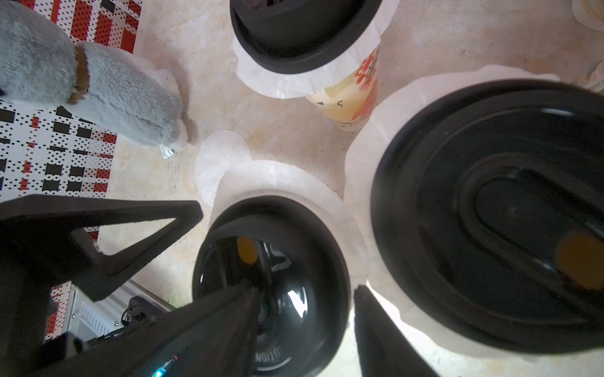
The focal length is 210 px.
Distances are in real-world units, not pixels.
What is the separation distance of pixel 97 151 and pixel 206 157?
1.007 ft

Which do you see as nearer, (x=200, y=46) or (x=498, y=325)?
(x=498, y=325)

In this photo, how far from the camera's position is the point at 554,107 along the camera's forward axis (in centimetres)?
6.5

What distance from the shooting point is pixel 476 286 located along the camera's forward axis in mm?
69

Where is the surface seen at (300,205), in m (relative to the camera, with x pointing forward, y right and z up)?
(0.106, -0.002, -0.009)

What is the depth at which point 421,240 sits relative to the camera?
0.244 feet

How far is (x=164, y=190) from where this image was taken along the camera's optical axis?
396 millimetres

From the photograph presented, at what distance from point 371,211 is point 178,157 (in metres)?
0.397

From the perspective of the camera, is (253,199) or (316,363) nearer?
(316,363)

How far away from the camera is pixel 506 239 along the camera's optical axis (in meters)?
0.068

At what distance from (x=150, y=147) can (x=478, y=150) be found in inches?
19.74

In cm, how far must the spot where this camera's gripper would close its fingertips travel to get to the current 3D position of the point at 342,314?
1.7

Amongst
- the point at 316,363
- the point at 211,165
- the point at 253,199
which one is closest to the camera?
the point at 316,363

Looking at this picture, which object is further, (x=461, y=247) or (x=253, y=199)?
(x=253, y=199)

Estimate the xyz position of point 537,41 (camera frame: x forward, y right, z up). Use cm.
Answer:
(21.4, 23.7, 13.7)

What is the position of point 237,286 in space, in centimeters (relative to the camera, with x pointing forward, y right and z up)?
(9.9, -3.1, -4.4)

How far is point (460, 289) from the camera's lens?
7.1cm

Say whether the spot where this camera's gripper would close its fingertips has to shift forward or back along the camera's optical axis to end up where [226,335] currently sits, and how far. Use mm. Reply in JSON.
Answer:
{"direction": "back", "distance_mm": 29}

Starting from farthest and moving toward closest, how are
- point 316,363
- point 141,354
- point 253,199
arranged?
point 253,199
point 316,363
point 141,354

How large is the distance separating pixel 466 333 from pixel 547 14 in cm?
31.4

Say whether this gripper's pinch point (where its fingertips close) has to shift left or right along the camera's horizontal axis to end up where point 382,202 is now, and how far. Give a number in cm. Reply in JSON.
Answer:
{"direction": "right", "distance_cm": 3.1}

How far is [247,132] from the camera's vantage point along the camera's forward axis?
33.5 cm

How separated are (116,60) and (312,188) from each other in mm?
378

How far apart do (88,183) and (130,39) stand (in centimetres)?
31.6

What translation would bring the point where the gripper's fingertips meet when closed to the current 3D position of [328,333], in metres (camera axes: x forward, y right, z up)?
(-0.002, 0.010, -0.010)

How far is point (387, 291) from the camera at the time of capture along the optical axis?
0.323 ft

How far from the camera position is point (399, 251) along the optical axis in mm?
79
